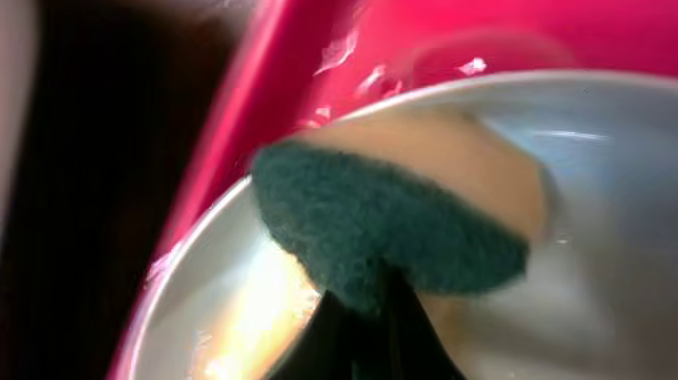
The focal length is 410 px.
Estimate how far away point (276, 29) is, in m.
0.093
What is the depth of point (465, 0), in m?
0.091
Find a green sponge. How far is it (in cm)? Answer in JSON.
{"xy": [366, 222], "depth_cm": 8.1}
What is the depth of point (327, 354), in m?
0.062
